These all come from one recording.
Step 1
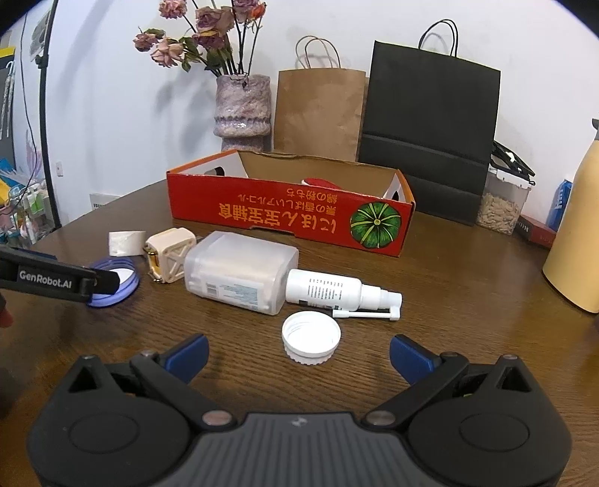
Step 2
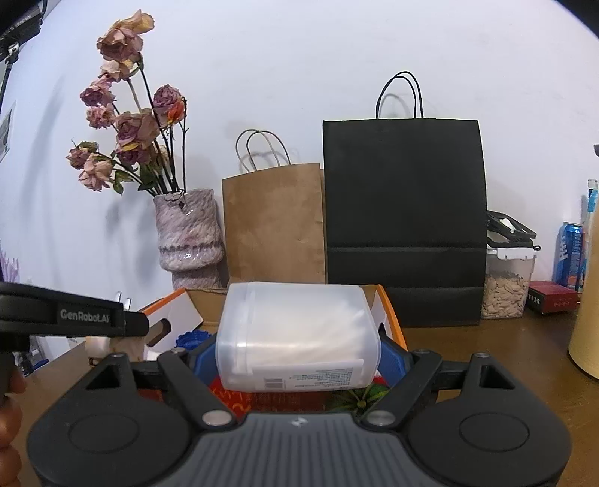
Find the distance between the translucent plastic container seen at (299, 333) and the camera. 0.124 m
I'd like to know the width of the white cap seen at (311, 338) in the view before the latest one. 0.041 m
